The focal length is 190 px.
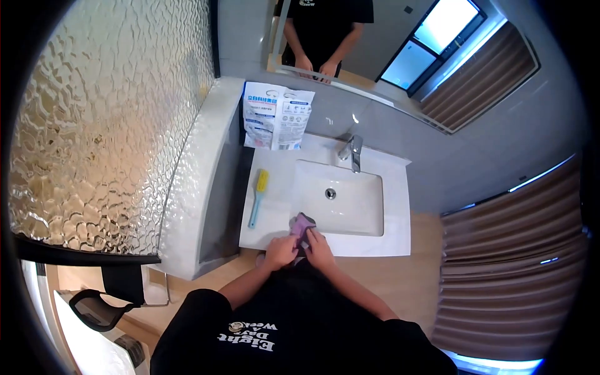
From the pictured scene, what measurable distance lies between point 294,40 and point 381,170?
851mm

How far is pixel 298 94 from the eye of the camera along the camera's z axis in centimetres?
59.5

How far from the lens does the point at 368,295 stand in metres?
0.415

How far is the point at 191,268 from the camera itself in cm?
34.1

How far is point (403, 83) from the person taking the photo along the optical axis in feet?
7.850

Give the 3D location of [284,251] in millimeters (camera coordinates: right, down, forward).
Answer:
(-58, 208, 607)

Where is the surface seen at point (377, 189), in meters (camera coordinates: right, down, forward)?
(0.373, 0.006, 0.904)

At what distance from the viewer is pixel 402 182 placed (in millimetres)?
918

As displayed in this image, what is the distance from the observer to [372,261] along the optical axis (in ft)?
5.049

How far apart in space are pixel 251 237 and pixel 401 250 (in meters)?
0.672

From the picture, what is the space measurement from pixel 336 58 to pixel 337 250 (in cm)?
101.0

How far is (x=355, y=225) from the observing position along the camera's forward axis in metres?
0.865

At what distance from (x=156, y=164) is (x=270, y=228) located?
479 millimetres

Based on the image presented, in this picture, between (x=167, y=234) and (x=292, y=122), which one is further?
(x=292, y=122)

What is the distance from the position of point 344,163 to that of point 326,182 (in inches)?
5.65

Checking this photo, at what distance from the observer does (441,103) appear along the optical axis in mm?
1892

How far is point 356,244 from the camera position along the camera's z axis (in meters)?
0.810

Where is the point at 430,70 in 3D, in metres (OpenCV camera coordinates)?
(1.798, -1.651, 1.878)

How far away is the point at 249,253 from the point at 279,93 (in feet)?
3.933
